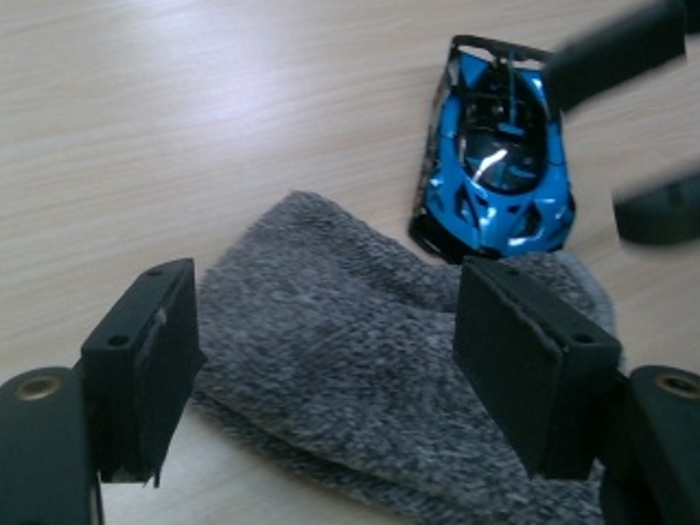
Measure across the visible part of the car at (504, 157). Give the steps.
True size ~ 6.4 cm
Edges: (428, 142), (565, 169)
Apparent size = sqrt((565 - 428)**2 + (169 - 142)**2) = 140 px
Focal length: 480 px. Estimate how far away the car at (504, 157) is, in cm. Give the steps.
Distance = focal length * true size / apparent size = 480 * 6.4 / 140 = 21.9 cm
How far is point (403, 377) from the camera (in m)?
0.16
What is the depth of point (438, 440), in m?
0.16
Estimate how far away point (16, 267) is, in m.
0.20
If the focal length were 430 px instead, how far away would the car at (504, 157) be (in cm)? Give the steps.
Distance = focal length * true size / apparent size = 430 * 6.4 / 140 = 19.7 cm
